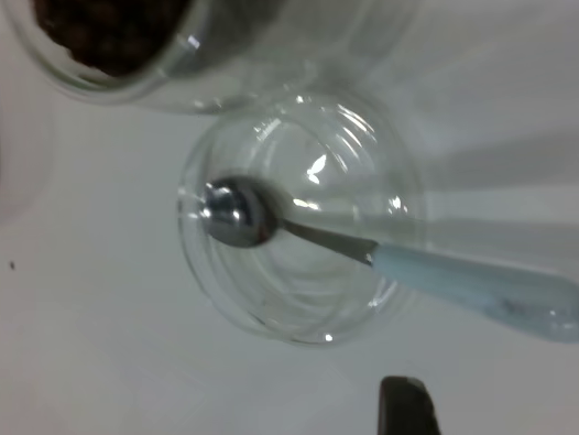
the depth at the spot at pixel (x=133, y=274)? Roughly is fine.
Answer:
Approx. 29 centimetres
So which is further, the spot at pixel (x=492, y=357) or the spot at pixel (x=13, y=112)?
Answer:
The spot at pixel (x=13, y=112)
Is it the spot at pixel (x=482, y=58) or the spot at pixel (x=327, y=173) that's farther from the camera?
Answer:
The spot at pixel (x=327, y=173)
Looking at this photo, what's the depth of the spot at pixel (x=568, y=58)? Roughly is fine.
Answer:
Approx. 18 centimetres
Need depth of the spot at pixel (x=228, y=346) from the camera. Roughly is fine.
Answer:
Approx. 27 centimetres
